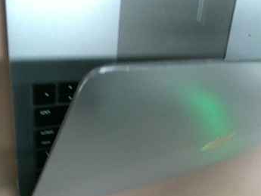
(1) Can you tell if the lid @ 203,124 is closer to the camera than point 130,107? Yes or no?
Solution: No.
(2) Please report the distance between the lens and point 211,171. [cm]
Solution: Approximately 38.8 cm.
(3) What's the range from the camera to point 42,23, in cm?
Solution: Approximately 21.1 cm.
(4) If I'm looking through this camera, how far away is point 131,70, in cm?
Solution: Approximately 15.3 cm.
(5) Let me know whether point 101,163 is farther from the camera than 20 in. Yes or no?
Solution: No.
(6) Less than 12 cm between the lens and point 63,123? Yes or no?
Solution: No.
